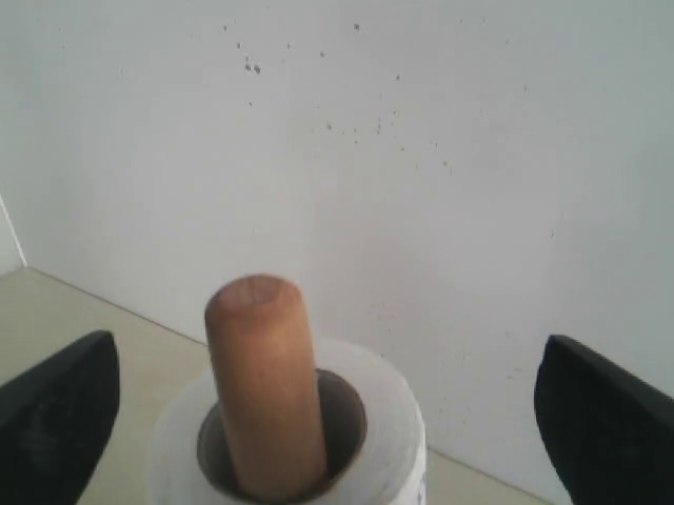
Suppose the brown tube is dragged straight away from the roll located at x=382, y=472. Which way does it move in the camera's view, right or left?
left
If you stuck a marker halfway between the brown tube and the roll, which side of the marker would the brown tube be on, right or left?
left
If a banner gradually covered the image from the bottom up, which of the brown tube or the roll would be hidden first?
the roll
